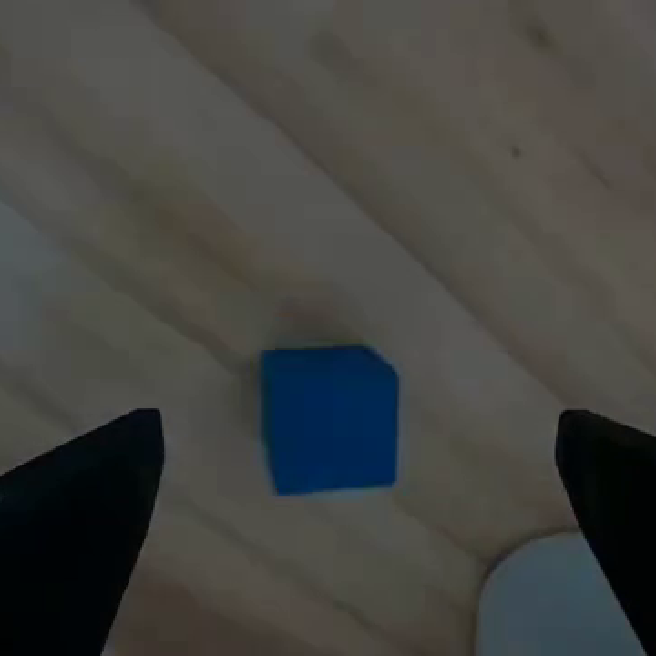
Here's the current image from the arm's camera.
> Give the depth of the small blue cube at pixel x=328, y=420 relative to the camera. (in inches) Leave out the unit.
5.5
